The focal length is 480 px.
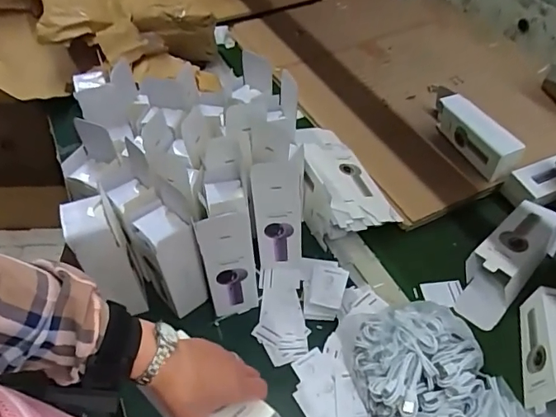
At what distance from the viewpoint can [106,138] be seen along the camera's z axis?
2.380 ft

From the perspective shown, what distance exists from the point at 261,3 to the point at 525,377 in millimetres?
1392

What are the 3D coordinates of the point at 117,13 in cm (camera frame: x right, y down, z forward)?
(-39.9, -48.6, 119.3)

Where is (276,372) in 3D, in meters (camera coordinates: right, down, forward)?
(-0.002, 0.236, 0.688)

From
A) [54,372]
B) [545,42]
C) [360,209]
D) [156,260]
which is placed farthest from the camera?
[360,209]

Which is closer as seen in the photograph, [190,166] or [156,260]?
[156,260]

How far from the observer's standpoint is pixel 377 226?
2.722ft

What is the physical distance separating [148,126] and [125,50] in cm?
43.5

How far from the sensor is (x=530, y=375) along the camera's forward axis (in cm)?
65.4

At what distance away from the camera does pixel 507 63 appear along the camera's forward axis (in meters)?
1.07

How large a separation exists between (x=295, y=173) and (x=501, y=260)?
1.183 ft

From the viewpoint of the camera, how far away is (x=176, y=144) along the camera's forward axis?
0.78m

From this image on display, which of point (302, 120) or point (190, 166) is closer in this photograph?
point (190, 166)

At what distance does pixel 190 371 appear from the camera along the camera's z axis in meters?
0.49

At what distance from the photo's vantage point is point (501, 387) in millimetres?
624

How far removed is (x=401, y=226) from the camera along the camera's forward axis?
84.7 cm

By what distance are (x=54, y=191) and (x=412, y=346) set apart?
1.04 m

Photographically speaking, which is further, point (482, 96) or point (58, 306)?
point (482, 96)

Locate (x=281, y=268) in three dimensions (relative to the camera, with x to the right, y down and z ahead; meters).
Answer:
(0.006, 0.100, 0.802)

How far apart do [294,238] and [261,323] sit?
0.14m

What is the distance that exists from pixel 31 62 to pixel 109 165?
2.261 feet

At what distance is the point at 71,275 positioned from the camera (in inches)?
17.17

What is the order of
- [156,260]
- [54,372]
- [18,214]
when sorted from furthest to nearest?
[18,214]
[156,260]
[54,372]
